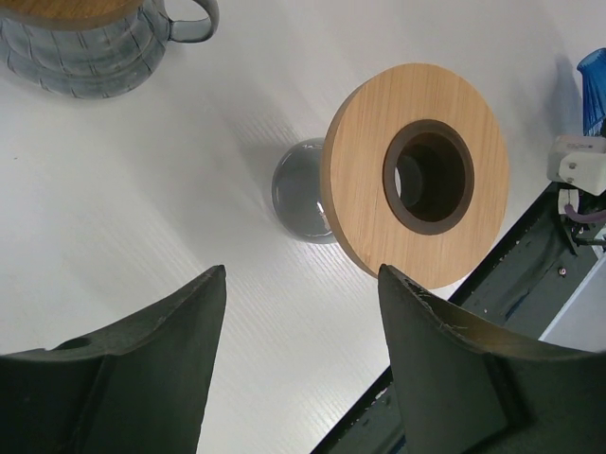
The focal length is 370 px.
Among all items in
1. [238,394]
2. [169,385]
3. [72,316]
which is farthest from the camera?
[238,394]

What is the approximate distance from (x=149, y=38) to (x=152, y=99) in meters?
0.05

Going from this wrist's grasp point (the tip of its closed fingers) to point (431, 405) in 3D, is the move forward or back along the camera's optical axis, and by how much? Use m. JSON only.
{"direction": "back", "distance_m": 0.061}

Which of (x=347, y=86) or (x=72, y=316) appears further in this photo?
(x=347, y=86)

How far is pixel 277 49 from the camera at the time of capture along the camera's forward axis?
308 millimetres

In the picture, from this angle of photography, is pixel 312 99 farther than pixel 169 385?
Yes

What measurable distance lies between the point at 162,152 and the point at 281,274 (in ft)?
0.44

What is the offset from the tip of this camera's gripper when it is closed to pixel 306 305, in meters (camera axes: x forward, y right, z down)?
(0.177, 0.002, 0.049)

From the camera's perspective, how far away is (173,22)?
254mm

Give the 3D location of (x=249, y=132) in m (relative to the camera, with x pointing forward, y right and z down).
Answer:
(0.300, -0.046, -0.079)

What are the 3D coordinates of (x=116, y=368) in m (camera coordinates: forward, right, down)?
(0.064, -0.033, 0.024)

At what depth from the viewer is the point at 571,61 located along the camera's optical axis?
459mm

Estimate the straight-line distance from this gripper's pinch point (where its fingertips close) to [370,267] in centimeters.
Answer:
5.1

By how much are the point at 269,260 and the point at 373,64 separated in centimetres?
20.6

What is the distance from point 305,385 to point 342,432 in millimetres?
64

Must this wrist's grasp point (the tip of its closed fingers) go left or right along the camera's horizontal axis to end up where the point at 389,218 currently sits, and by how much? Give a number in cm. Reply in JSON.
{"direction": "right", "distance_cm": 4.5}

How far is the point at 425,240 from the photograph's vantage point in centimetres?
19.8

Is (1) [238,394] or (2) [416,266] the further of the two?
(1) [238,394]

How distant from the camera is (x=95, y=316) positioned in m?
0.26

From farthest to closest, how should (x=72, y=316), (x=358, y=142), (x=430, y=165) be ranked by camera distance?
(x=72, y=316) → (x=430, y=165) → (x=358, y=142)

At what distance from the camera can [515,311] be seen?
42.9 centimetres

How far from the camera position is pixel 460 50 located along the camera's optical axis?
1.269ft

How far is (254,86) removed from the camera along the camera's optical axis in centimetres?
30.1

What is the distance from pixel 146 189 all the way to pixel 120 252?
0.05 m

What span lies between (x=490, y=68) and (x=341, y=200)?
336 mm

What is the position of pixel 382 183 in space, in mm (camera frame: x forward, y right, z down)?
(187, 38, -24)

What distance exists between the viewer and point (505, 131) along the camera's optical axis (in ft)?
1.37
